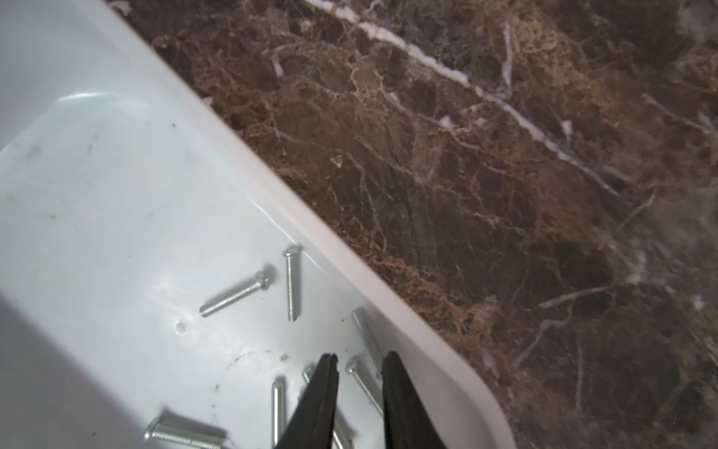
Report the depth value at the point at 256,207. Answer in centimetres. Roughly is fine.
12 cm.
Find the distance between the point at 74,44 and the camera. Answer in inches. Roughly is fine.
4 in.
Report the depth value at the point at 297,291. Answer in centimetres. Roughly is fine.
12 cm.
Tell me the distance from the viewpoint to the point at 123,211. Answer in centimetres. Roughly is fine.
12 cm.
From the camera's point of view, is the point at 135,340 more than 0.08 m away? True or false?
True.
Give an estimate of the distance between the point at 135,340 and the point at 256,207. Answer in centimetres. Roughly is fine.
8 cm.
